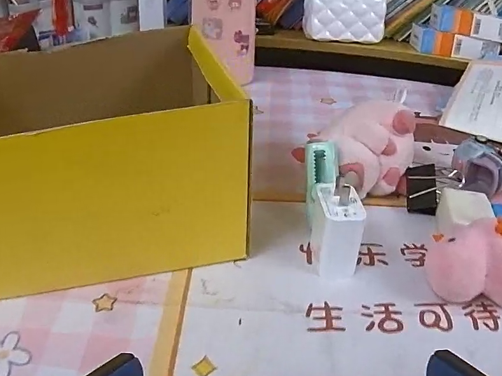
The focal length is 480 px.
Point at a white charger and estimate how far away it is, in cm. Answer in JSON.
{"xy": [340, 215], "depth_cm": 29.3}
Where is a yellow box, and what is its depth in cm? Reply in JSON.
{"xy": [100, 161], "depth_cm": 24.6}
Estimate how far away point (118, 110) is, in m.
0.428
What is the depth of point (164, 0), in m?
0.617
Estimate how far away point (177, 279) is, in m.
0.307
